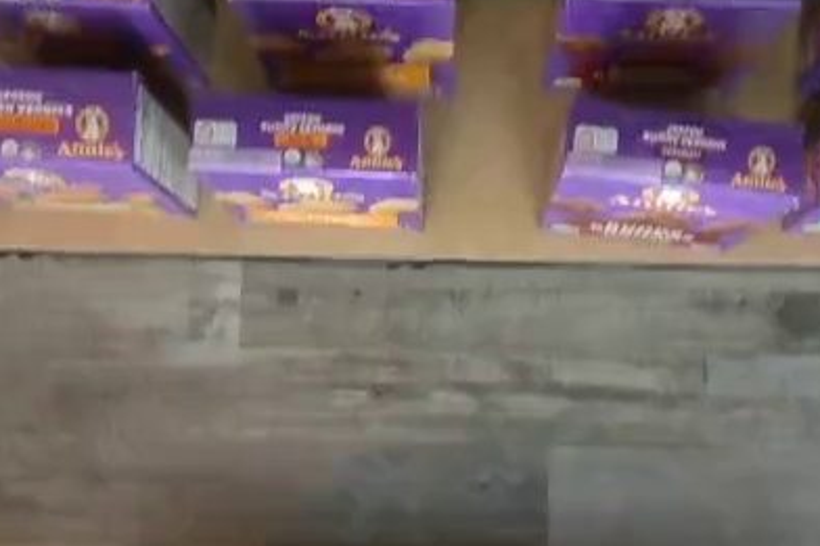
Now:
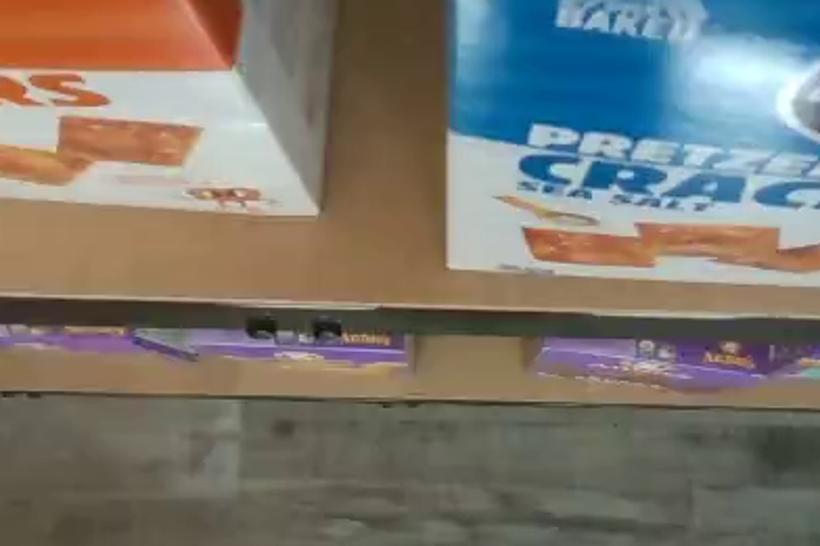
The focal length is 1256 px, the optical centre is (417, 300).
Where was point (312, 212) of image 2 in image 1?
out of view
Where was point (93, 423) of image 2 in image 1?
[88, 291]
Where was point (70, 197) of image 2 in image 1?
out of view
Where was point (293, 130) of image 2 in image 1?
out of view
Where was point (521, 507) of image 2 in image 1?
[532, 375]
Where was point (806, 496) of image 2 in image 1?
out of view
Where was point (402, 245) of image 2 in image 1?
out of view
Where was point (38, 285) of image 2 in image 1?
out of view
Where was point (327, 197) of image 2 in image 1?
out of view
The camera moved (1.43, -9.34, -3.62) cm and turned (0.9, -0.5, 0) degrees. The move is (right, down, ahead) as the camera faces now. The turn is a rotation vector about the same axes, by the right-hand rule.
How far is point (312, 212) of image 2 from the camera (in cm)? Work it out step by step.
In image 1: out of view, so can't triangulate
Estimated depth ≈ 33.1 cm
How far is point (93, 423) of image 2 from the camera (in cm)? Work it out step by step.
In image 1: (88, 291)
Lens distortion: small
Without the rotation = (88, 291) rotated by (-0.9, 0.5, 0) degrees = (100, 311)
Disparity in y = 311 - 423 = -112 px
Pixels from centre = 311 - 300 = 11 px
Depth = (focal length · move down - pixels from centre · move ahead) / disparity = (1256 · (-9.34) - 11 · (-3.62)) / (-112) = (-11731.04 - (-39.82)) / (-112) = -11691.22 / (-112) = 104.4 cm
